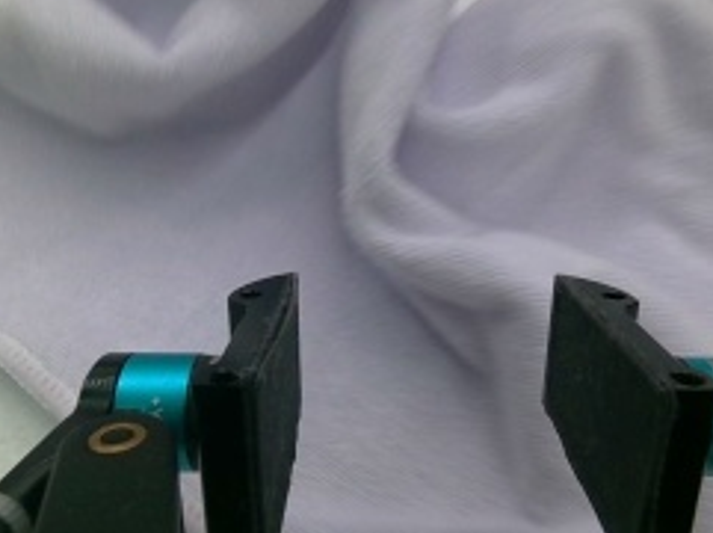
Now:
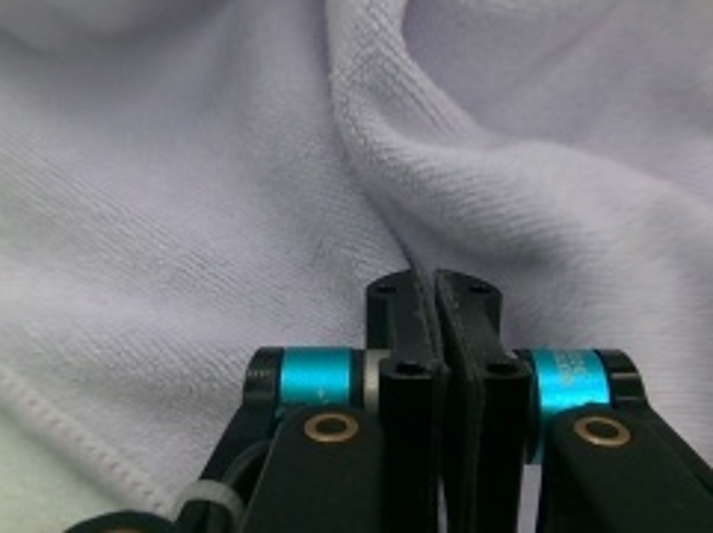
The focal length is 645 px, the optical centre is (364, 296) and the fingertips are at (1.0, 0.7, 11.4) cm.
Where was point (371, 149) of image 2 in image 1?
[375, 242]
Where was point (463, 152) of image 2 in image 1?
[449, 239]
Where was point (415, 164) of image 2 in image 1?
[411, 248]
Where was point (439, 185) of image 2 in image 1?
[432, 262]
